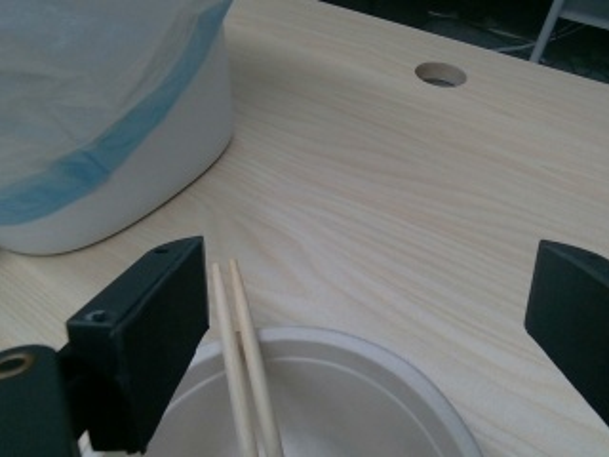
### Let me know the depth of the spot at pixel (31, 164). No need to be exact. Tell me briefly.
About 20 cm.

### Which object lies further away from the lens, the spot at pixel (550, 23) or the spot at pixel (56, 27)? Tell me briefly.
the spot at pixel (550, 23)

### Compare the spot at pixel (179, 31) with the spot at pixel (332, 431): which one is closer to the camera? Tell me briefly.
The spot at pixel (332, 431) is in front.

